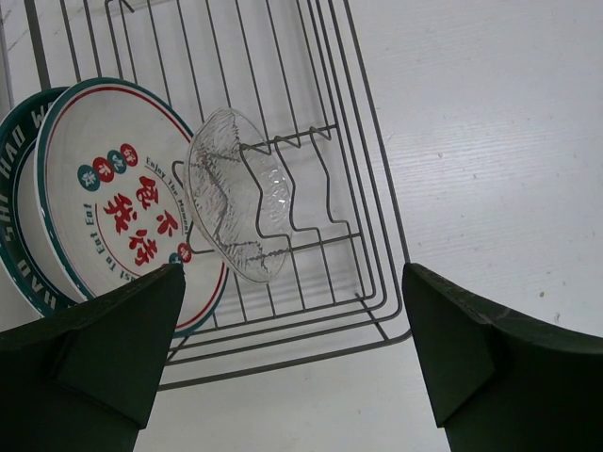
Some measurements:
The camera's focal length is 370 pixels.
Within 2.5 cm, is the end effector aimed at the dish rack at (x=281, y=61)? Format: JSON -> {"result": false}
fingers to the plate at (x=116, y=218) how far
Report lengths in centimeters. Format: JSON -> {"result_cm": 17.1}
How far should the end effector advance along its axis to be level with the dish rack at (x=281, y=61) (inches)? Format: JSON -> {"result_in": 11.8}
